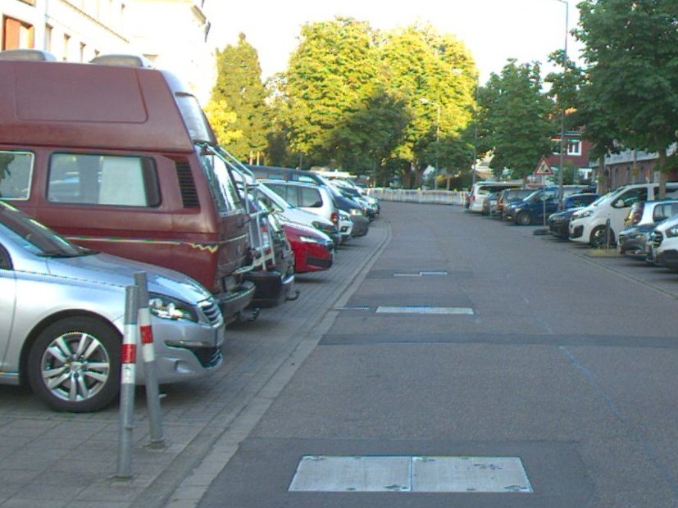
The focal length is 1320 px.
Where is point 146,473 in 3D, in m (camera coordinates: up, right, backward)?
(-1.13, -1.03, -7.45)

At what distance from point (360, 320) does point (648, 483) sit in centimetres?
952

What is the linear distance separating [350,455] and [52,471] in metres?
1.71

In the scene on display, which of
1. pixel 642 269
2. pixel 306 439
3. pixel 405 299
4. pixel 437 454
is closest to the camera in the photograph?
pixel 437 454

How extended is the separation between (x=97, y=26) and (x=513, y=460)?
58464 mm

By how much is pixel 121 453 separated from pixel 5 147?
448 cm

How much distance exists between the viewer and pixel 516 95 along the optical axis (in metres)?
72.7

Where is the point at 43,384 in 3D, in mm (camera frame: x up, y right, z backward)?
(-815, -1938, -9153)

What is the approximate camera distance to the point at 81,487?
7.20m

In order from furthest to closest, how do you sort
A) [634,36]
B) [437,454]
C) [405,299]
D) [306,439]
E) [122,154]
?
[634,36] > [405,299] > [122,154] > [306,439] > [437,454]

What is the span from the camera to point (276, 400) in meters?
10.2

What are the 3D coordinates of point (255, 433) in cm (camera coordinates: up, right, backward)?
(-112, -53, -889)

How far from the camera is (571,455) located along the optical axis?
314 inches

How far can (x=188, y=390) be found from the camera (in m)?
10.5

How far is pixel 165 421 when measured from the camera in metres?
9.13

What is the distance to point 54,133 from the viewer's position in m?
11.8

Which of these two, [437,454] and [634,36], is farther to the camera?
[634,36]

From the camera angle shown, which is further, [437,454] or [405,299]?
[405,299]

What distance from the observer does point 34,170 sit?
1174cm

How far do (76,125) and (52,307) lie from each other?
2987 millimetres

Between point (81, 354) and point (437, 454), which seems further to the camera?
point (81, 354)

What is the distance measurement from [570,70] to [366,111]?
820 inches

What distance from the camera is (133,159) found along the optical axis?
11724 millimetres
